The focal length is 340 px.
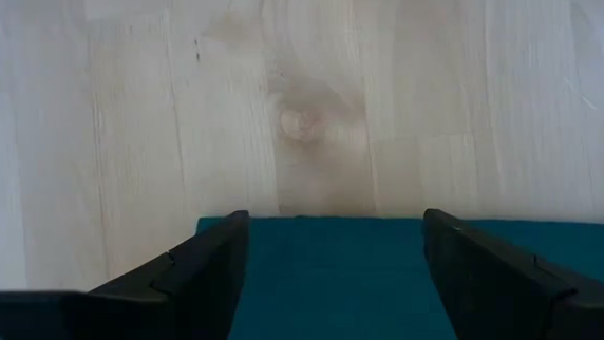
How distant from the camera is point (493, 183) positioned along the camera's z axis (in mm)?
155

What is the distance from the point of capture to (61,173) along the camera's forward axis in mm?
174

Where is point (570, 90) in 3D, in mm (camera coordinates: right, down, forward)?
(120, -36, 152)

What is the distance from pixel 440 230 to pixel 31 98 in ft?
0.679

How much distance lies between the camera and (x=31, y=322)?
3.5 cm

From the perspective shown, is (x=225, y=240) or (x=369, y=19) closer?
(x=225, y=240)

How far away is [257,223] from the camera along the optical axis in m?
0.161

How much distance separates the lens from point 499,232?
5.85 inches

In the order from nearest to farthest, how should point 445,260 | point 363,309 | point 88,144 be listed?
point 445,260
point 363,309
point 88,144

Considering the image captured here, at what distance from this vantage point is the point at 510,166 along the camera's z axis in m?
0.154

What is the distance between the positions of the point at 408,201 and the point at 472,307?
0.284 feet

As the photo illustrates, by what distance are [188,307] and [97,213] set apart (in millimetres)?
133

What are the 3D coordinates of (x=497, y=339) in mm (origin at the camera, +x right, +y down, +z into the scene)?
(38, 33, 67)

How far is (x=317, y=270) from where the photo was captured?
15.0 centimetres

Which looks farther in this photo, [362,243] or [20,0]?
[20,0]

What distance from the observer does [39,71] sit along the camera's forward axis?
17.7cm

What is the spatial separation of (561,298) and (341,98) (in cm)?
12.2
